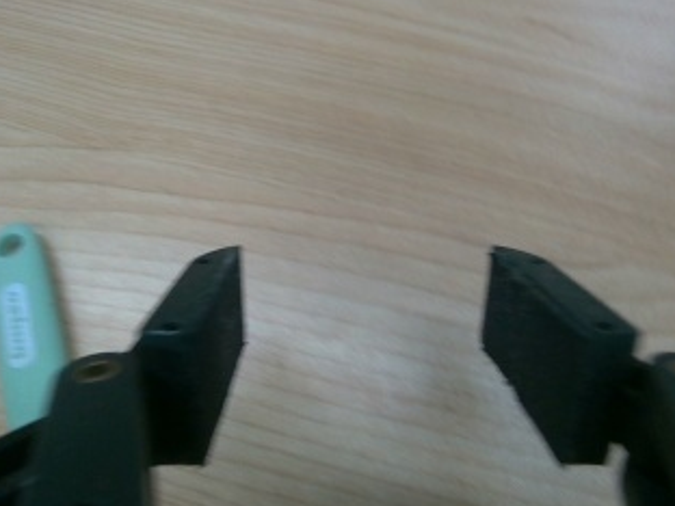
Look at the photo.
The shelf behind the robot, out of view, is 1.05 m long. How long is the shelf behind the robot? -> 1.05 m
The surface at [652, 271] — depth (cm)? -> 13.8cm
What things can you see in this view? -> I can see two black gripper fingers and part of a mint-green object with a pale label and a round mark near its end.
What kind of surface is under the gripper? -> A light wood-grain surface
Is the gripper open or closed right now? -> Open
